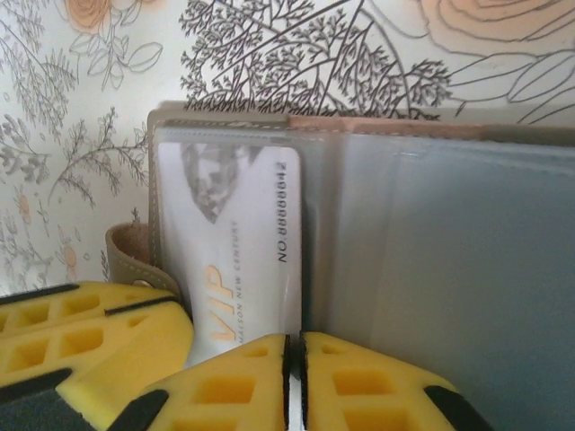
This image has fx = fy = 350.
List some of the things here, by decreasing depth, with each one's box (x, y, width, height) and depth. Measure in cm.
white VIP card: [156, 143, 146, 222], 9.6 cm
open card wallet: [106, 109, 469, 321], 6.7 cm

